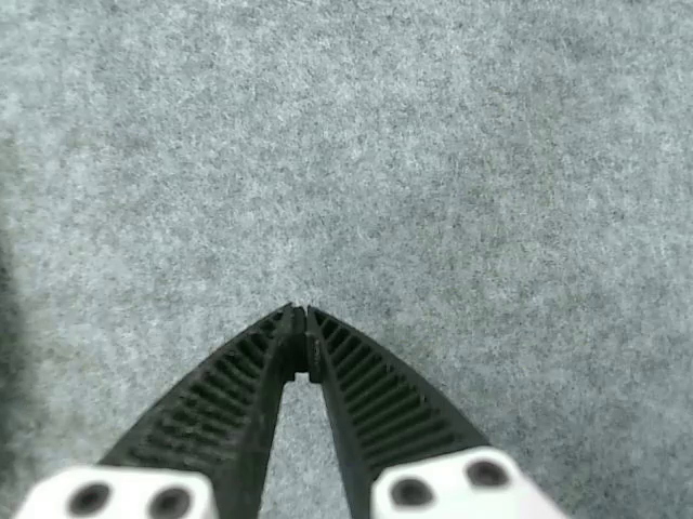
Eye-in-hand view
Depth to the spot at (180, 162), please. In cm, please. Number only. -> 16
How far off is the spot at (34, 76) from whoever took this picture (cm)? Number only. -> 16
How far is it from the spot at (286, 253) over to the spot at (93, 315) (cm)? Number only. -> 6
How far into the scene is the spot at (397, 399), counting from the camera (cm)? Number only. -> 10
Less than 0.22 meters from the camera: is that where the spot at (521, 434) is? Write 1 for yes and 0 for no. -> 1
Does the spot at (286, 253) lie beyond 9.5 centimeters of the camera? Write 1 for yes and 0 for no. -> 1
